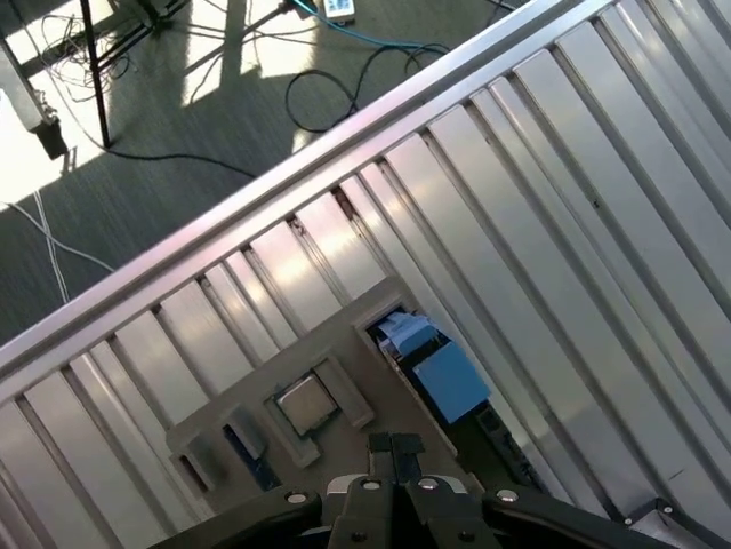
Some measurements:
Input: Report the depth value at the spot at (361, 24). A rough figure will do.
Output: 120 centimetres or so.
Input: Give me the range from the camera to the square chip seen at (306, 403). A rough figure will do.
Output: Estimated at 32 centimetres.
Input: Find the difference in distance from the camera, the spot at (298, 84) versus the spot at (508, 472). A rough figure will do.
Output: My estimate is 101 centimetres.
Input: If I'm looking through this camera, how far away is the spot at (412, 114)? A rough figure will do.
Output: Around 34 centimetres.
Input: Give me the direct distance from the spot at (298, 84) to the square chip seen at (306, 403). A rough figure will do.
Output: Just about 107 centimetres.
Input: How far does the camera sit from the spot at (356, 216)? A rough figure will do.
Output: Estimated at 35 centimetres.
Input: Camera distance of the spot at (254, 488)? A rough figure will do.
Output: 32 centimetres.
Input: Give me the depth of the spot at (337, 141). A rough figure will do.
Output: Roughly 34 centimetres.
